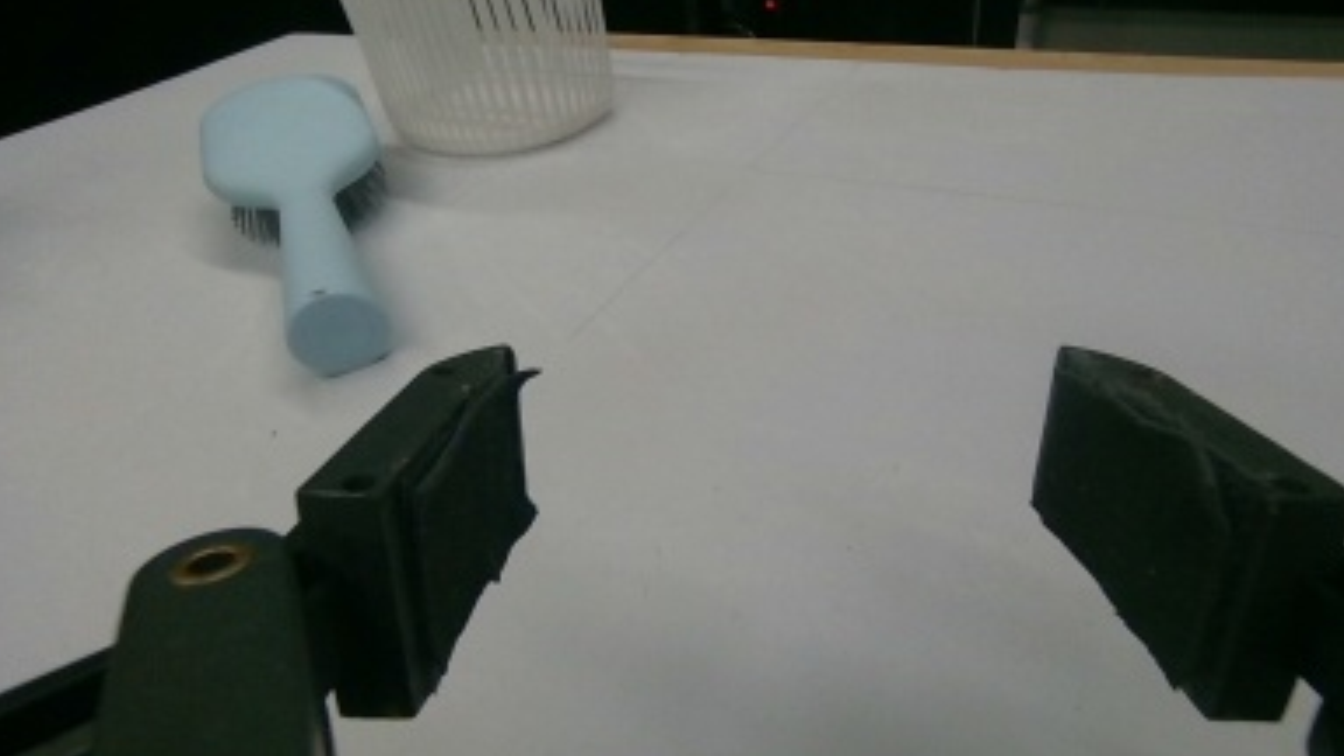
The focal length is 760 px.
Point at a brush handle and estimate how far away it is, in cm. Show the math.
Position in the image: (337, 323)
Endpoints: (285, 304), (358, 270)
Size in the image = sqrt((358 - 285)^2 + (304 - 270)^2) = 81 px
Physical size ≈ 2.3 cm
Distance from the camera = focal length * physical size / size in the image = 760 * 2.3 / 81 = 21.6 cm
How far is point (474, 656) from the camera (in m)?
0.159
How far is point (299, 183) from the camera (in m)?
0.294
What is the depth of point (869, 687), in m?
0.146
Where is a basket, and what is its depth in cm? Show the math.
Position in the image: (481, 33)
Endpoints: (365, 54), (607, 54)
Size in the image = 607 - 365 = 242 px
Physical size ≈ 11.4 cm
Distance from the camera = focal length * physical size / size in the image = 760 * 11.4 / 242 = 35.8 cm
